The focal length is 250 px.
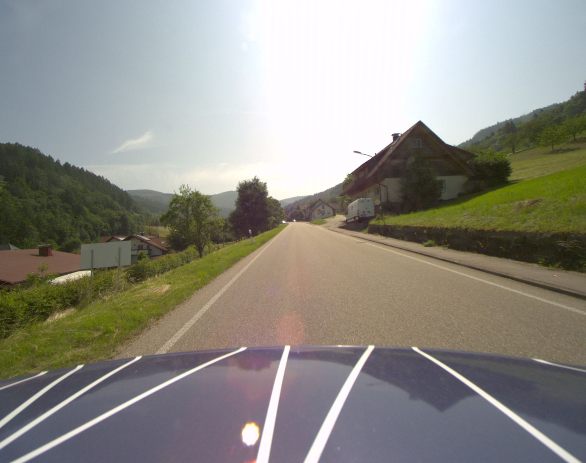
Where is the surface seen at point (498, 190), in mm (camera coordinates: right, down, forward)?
(23546, -4789, 28874)

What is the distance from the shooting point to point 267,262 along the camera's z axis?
10126 mm

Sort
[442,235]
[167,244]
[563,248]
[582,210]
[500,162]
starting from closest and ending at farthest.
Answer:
[563,248], [582,210], [442,235], [500,162], [167,244]

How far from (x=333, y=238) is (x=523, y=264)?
556 inches

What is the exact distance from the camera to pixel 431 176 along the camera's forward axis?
28.0 m

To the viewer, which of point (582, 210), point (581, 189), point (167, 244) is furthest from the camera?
point (167, 244)

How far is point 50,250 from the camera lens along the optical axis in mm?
34276

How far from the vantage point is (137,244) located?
51.1 metres

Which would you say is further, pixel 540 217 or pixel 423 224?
pixel 423 224

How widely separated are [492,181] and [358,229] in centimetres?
1949

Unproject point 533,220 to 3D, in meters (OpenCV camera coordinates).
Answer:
(7.22, -0.33, 7.60)

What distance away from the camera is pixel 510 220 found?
8.48 m

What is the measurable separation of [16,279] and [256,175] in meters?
33.2

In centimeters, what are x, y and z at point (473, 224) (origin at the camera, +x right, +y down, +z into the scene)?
(696, -26, 976)

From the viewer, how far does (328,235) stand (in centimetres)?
2549

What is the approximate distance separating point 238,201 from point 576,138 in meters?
99.9

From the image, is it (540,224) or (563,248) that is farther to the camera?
(540,224)

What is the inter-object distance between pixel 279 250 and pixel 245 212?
3039 centimetres

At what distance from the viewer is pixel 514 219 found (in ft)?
27.6

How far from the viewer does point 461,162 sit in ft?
100

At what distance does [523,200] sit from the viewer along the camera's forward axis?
30.9 ft

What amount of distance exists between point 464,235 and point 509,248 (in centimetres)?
209
